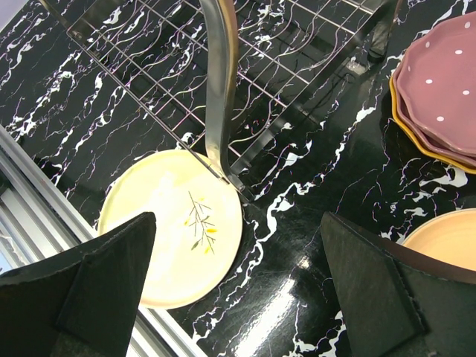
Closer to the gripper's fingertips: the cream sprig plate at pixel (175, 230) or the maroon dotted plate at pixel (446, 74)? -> The cream sprig plate
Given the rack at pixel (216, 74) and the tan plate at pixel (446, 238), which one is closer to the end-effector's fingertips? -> The rack
